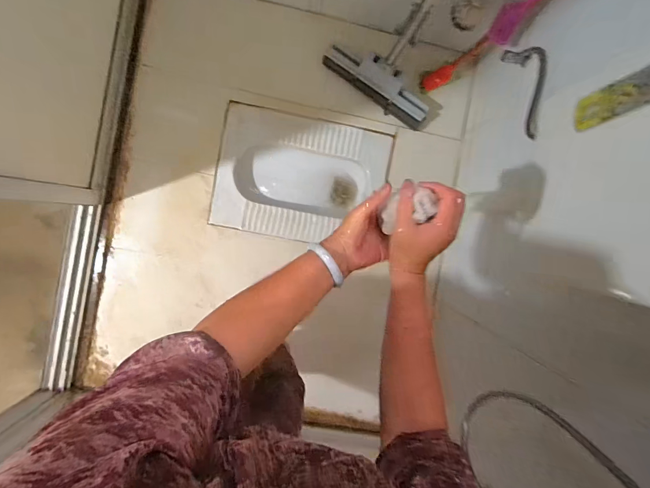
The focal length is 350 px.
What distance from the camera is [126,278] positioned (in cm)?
109.9

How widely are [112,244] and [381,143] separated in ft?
3.007

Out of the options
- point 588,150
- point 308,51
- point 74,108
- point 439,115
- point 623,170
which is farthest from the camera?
point 439,115

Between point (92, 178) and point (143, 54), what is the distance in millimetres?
402

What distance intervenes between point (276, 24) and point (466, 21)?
53.7 cm

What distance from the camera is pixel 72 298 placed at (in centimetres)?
104.9

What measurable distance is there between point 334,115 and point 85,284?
3.085ft

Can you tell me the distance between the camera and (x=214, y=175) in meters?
1.121

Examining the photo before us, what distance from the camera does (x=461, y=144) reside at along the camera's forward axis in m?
1.191

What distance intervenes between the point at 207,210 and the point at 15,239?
0.610m

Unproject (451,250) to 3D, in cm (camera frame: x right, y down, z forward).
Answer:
(40.4, 2.1, 110.0)

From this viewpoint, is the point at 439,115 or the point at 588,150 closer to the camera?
the point at 588,150

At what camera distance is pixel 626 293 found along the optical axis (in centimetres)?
48.0

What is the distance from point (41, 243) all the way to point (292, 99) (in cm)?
93.7

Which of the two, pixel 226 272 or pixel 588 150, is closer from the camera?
pixel 588 150

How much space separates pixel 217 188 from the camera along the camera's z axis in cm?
112.2

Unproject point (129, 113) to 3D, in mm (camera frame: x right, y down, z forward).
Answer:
(-596, -398, 1054)

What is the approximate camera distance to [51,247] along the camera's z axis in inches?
44.15

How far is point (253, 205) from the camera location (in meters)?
1.131

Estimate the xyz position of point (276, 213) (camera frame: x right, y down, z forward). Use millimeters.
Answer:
(-162, -103, 1145)

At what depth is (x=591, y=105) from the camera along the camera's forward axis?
526mm

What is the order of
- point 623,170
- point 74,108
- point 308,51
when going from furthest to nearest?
point 308,51
point 74,108
point 623,170

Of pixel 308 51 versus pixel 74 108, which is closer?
pixel 74 108
